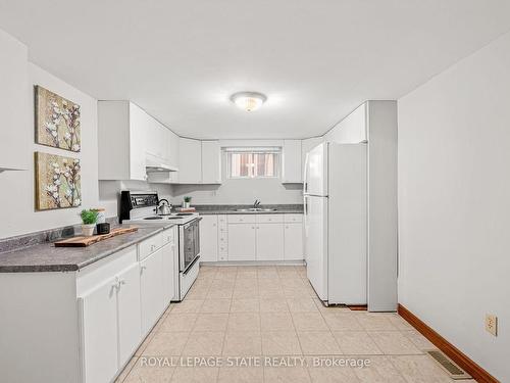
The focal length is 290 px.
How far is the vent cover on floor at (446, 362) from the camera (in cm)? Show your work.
Edge pixels: (428, 349), (464, 379)
True span ≈ 34.0 cm
Apparent span = √((464 − 428)² + (379 − 349)²) = 47 px
Distance from the camera = focal length × true span ÷ apparent span = 290 × 34.0 ÷ 47 = 209.8 cm
